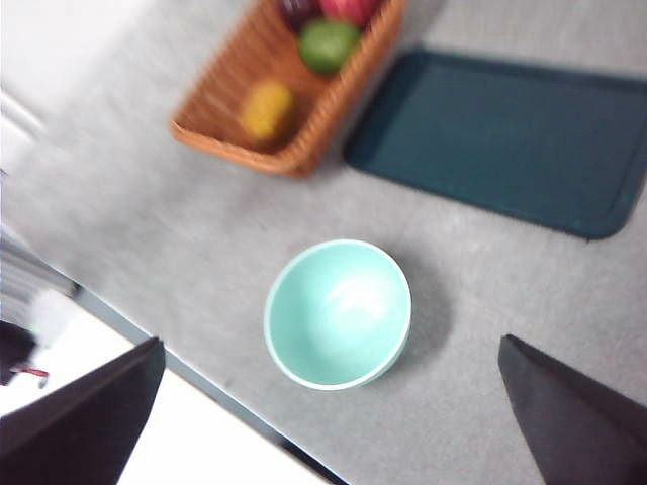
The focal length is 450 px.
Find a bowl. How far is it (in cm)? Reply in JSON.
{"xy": [339, 314], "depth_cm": 40.5}
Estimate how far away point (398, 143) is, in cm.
46.4
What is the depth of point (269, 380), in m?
0.402
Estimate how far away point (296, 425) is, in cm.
37.5
